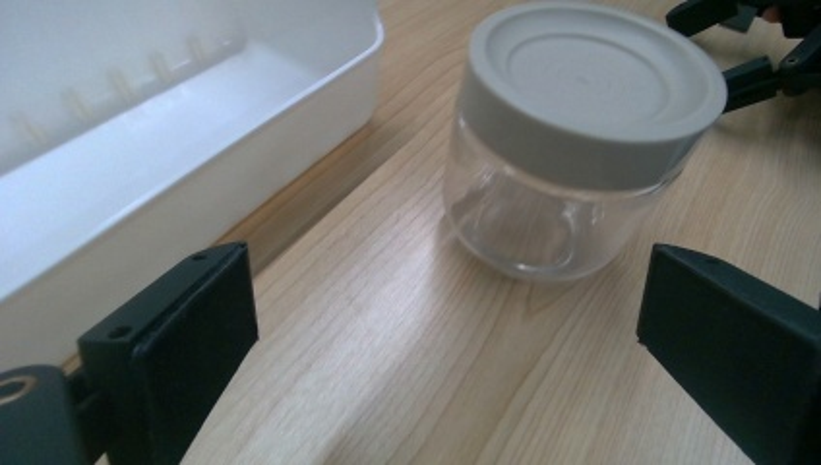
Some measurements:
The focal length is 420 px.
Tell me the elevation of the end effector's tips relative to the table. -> 6.4 centimetres
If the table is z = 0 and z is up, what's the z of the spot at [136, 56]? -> 2.6 centimetres
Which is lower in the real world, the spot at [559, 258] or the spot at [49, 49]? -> the spot at [559, 258]
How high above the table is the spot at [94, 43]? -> 3.9 centimetres
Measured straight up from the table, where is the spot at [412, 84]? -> 0.0 centimetres
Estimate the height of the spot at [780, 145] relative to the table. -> 0.0 centimetres
